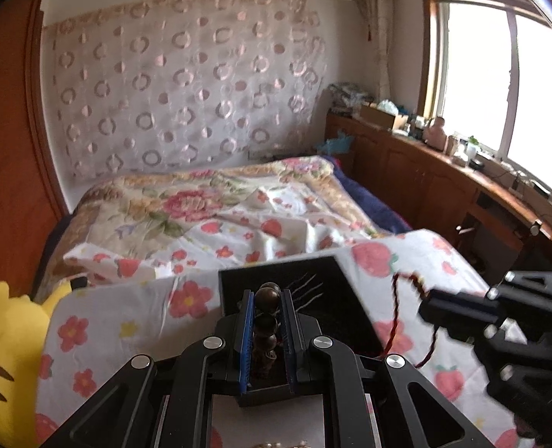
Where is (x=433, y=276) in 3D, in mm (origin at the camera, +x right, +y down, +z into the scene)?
(251, 80, 310)

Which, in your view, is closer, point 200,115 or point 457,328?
point 457,328

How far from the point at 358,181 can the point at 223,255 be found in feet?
4.89

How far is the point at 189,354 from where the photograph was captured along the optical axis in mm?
67

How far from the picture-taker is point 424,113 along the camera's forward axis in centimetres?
147.9

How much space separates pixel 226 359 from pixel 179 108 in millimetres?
1911

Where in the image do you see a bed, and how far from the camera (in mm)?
[199,223], 844 mm

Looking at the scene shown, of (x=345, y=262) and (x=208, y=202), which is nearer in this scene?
(x=345, y=262)

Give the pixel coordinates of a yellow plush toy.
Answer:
(3, 361)

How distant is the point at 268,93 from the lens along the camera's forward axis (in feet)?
5.72

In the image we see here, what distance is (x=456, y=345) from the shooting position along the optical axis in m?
0.21

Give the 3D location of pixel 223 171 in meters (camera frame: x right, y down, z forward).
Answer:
(-0.282, -0.287, 1.239)

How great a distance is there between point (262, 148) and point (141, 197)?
1279 millimetres

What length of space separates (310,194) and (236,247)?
0.47 metres

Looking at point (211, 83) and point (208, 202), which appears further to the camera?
point (211, 83)

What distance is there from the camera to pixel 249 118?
1.83m

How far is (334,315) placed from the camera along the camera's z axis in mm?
239

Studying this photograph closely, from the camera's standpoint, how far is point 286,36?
148.9 cm

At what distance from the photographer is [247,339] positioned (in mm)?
82
